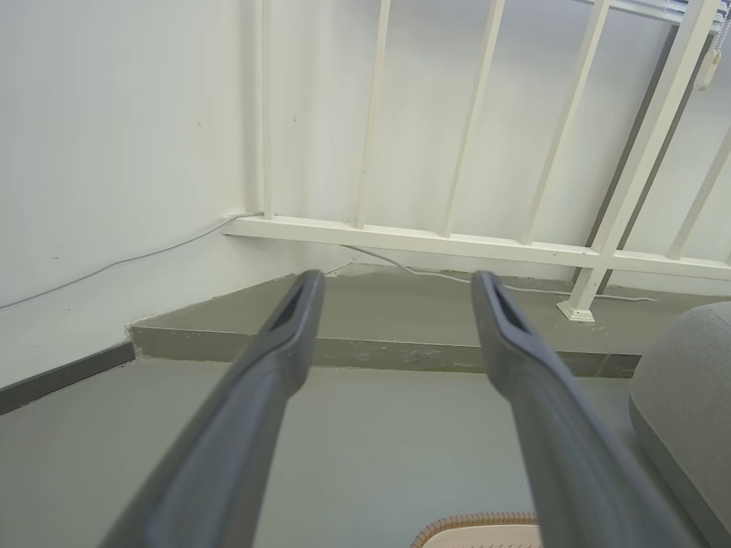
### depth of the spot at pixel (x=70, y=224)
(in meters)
approximately 0.555 meters

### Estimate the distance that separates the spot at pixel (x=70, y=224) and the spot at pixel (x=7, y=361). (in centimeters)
approximately 24.0 centimeters

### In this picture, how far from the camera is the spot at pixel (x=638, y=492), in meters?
approximately 0.053 meters

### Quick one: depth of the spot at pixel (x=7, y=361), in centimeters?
approximately 57.4 centimeters

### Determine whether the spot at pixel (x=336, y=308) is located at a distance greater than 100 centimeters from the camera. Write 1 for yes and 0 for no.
0

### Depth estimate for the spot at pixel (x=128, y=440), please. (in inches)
approximately 23.2 inches

